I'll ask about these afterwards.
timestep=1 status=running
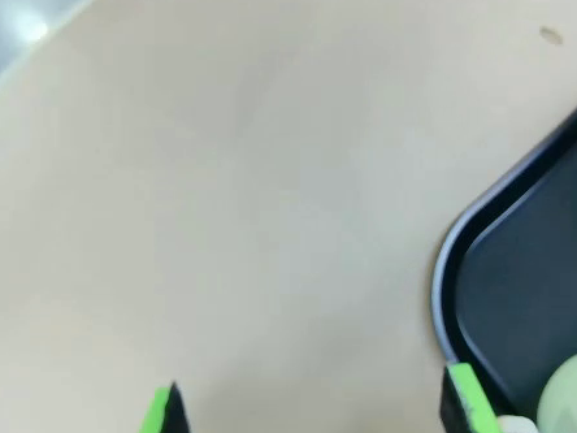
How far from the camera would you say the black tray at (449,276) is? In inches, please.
9.0
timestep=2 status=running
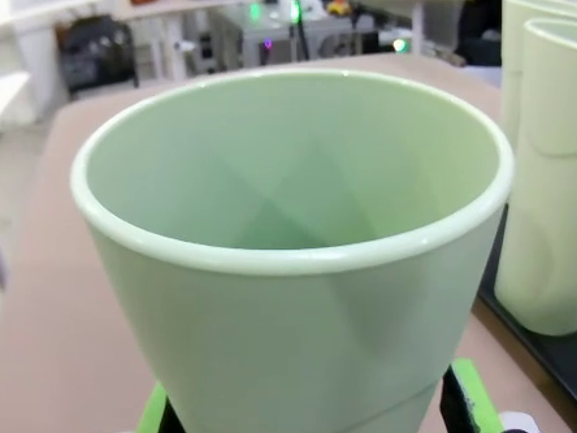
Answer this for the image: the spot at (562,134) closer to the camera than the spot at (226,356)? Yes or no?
No
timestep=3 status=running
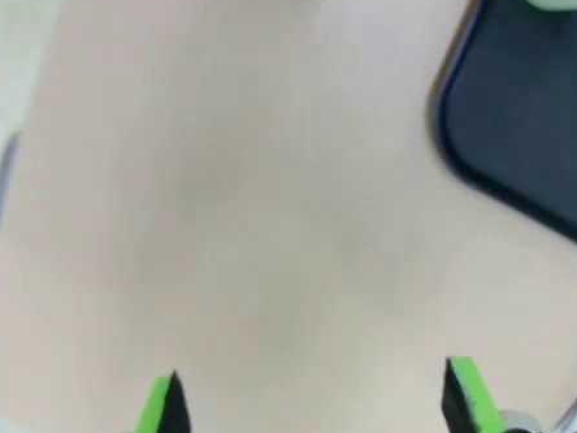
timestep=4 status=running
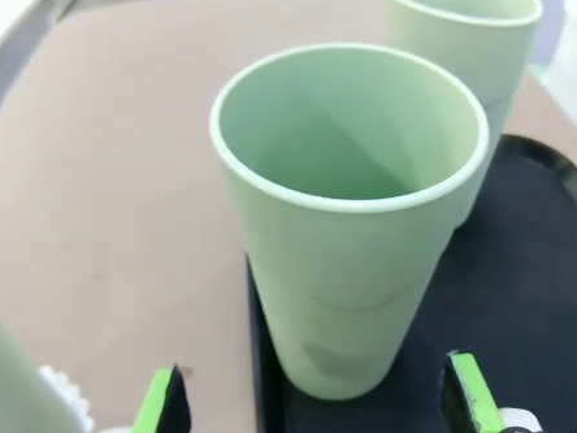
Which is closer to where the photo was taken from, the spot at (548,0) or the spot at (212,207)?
spot at (212,207)
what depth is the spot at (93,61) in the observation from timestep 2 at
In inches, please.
99.6
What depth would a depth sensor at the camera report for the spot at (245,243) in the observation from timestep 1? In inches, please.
10.0
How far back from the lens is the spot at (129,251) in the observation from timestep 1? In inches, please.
10.4
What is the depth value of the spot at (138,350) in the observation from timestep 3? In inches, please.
15.8
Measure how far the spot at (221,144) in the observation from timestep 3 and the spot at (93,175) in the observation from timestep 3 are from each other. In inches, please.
4.2
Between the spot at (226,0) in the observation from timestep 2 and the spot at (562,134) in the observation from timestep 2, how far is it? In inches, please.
68.0
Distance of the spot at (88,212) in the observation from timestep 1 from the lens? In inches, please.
10.8
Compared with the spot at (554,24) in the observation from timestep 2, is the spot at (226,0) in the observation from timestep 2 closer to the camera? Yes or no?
No
